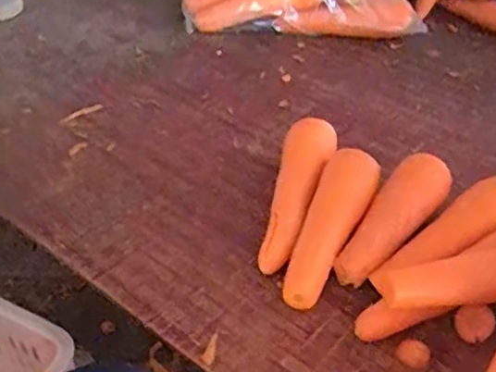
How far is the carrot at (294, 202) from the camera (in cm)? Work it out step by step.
Opposite edges: (325, 120), (258, 269)
Real size ≈ 16.5 cm
Size in pixels = √((325 - 258)² + (269 - 120)²) = 163 px
Focal length ≈ 610 px
Depth = focal length × real size / size in pixels = 610 × 16.5 / 163 = 61.7 cm
